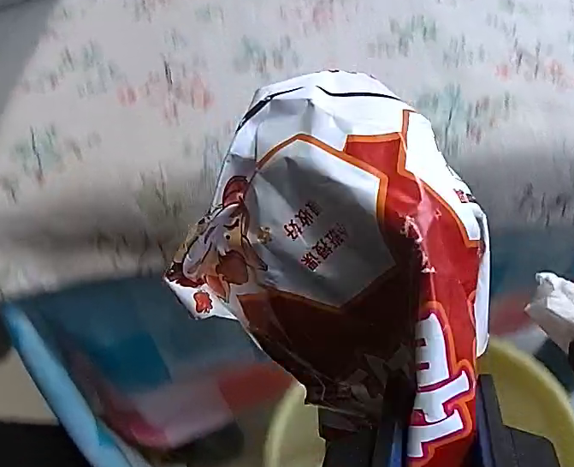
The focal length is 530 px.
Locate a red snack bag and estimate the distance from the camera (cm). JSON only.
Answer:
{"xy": [350, 250], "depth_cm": 9.5}

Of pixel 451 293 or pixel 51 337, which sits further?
pixel 51 337

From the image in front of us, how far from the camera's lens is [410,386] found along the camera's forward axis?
0.098 meters

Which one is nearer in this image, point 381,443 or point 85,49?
point 381,443

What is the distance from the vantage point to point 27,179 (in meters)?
0.229

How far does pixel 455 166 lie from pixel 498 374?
21.2 centimetres

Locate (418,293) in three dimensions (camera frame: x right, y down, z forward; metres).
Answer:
(0.022, 0.010, 0.087)

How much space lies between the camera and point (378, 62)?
0.899 ft

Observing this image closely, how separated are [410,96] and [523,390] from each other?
23.9 cm

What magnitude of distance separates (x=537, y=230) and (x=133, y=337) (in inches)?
9.22

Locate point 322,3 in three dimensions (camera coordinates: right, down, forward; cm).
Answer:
(1.6, -14.8, 32.1)

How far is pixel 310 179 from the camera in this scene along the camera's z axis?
94 millimetres

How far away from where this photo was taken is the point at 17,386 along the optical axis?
0.655m

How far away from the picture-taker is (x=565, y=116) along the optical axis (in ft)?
0.781

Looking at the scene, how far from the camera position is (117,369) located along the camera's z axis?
0.312 m

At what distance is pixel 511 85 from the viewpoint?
25.6 centimetres

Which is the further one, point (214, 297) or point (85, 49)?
point (85, 49)

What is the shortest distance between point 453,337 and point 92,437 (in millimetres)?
253
